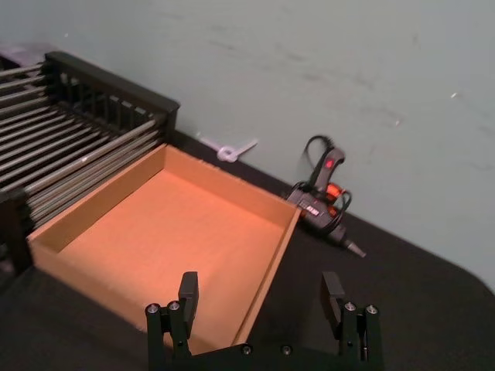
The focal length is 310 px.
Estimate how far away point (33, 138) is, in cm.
39.4
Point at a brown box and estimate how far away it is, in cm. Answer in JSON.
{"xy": [174, 216], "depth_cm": 36.3}
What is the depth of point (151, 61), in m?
0.475
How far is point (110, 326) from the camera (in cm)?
25.1
